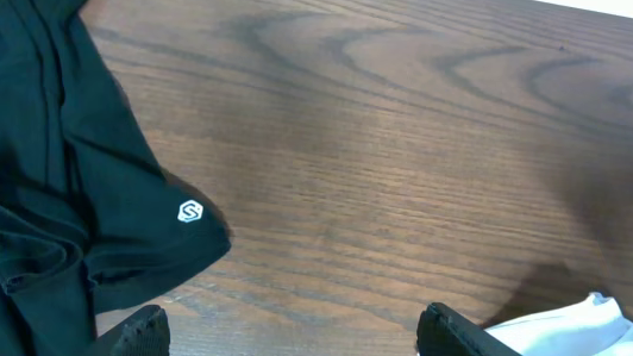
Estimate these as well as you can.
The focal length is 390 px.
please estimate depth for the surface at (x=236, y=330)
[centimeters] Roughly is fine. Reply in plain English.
That's 28 centimeters.
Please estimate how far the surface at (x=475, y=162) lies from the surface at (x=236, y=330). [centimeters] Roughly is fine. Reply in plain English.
26 centimeters or so.
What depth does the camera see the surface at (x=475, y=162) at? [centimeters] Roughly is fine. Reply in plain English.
The surface at (x=475, y=162) sits about 37 centimeters away.
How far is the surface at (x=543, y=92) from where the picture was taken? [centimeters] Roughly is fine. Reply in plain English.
I'd say 41 centimeters.
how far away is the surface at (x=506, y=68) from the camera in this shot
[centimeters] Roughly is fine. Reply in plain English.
Estimated at 41 centimeters.
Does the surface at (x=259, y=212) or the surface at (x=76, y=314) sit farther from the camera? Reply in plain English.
The surface at (x=259, y=212) is more distant.
